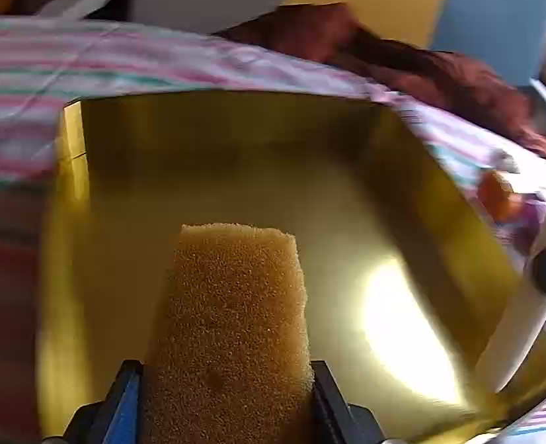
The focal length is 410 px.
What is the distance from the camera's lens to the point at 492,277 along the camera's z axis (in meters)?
0.252

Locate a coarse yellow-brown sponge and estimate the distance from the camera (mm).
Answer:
[233,303], 122 mm

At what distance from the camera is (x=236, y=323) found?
0.384 ft

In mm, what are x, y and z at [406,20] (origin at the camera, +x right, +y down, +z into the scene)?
(349, -513, 908)

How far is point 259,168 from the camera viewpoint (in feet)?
1.060

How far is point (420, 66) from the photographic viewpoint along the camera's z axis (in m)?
0.613

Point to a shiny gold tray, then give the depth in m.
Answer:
(233,144), 0.337 m

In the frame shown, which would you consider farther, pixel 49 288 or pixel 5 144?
pixel 5 144

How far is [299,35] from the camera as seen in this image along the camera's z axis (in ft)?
1.909

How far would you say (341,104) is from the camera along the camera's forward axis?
0.338 m

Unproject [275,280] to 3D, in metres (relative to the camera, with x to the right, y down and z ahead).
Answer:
(0.001, 0.019, 0.130)

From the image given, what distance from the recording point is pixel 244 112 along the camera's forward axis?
0.322m

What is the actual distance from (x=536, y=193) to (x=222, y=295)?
401mm

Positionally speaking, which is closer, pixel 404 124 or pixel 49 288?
pixel 49 288

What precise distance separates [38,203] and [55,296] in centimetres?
10.2

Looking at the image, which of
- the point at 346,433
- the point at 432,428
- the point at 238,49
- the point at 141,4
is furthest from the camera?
the point at 141,4

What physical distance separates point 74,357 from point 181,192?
0.466 ft

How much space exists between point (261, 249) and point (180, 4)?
3.168ft

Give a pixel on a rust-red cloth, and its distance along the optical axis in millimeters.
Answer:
(431, 65), 609 millimeters

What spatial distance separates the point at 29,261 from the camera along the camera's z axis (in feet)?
0.721
